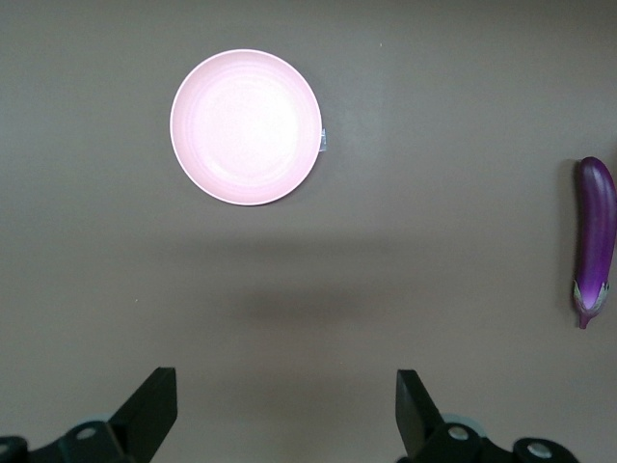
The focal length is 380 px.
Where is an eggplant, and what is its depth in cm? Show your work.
Position in the image: (595, 232)
Edges: (593, 317), (596, 158)
Size in pixels = √((596 - 593)² + (317 - 158)²) = 159 px
Actual size ≈ 22.4 cm
Depth = focal length · actual size / size in pixels = 380 · 22.4 / 159 = 53.5 cm
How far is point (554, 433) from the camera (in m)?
0.59
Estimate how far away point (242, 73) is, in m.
0.49
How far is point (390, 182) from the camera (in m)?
0.52
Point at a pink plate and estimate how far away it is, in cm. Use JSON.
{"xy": [246, 126], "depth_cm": 50.4}
